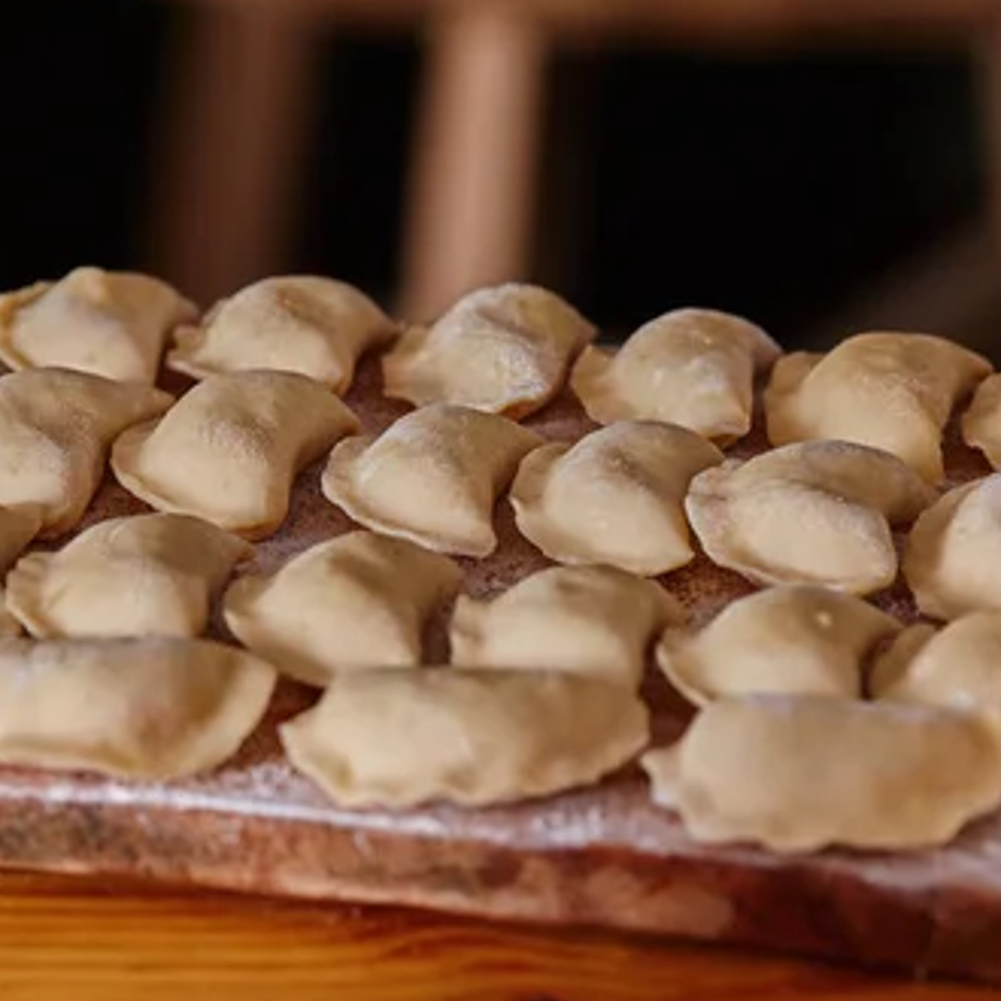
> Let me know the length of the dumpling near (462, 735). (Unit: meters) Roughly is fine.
0.08 metres
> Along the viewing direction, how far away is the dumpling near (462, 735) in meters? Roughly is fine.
0.83 metres
